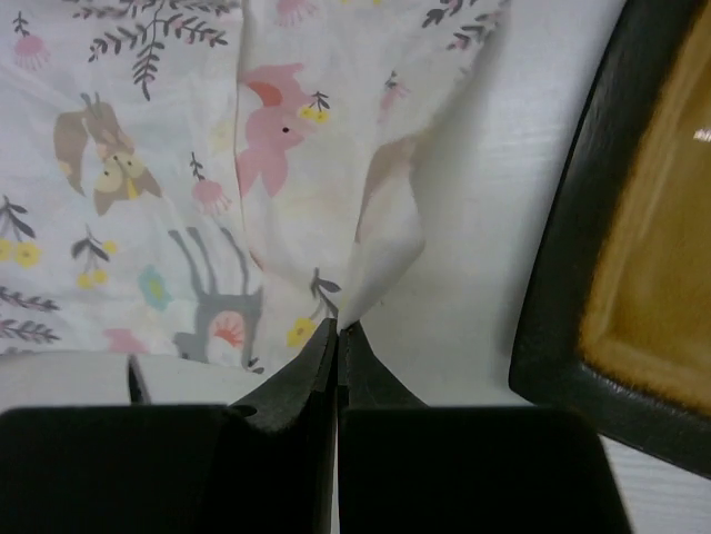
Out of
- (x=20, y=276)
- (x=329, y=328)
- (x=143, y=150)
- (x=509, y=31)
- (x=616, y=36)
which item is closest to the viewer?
(x=329, y=328)

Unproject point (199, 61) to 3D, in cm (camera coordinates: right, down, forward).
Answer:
(-7.7, -10.2, 21.3)

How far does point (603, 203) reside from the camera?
17.1 centimetres

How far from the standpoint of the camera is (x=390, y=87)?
19.7 centimetres

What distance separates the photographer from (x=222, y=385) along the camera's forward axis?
9.78 inches

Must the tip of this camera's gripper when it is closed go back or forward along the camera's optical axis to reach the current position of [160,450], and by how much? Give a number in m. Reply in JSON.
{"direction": "back", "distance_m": 0.117}

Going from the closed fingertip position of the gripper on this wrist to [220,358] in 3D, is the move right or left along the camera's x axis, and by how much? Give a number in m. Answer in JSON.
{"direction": "left", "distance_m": 0.065}

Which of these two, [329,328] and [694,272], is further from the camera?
[694,272]

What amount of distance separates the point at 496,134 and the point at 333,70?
8.0 centimetres

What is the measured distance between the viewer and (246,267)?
213 millimetres

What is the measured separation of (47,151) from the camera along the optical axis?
0.236 meters

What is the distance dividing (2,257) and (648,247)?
1.069ft

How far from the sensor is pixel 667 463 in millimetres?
185

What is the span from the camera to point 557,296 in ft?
0.588

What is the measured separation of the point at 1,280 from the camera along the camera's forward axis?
24.8 centimetres

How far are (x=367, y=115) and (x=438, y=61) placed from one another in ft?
0.125

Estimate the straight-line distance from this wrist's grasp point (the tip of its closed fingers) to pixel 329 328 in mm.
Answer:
18

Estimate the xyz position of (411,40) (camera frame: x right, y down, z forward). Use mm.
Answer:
(24, -103, 196)

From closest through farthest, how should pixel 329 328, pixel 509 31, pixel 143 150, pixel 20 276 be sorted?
pixel 329 328 → pixel 509 31 → pixel 143 150 → pixel 20 276

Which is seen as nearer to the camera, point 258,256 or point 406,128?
point 406,128

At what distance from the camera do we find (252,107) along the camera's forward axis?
21.0cm

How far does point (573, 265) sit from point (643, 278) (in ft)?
0.100

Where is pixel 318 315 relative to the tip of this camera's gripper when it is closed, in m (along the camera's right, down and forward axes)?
(-0.013, 0.002, 0.055)

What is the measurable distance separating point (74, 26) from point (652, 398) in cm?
32.4

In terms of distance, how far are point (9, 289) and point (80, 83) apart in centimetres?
12.3

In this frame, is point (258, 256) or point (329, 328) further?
point (258, 256)

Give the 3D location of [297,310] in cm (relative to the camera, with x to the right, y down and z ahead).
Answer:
(-2.9, 1.9, 20.8)
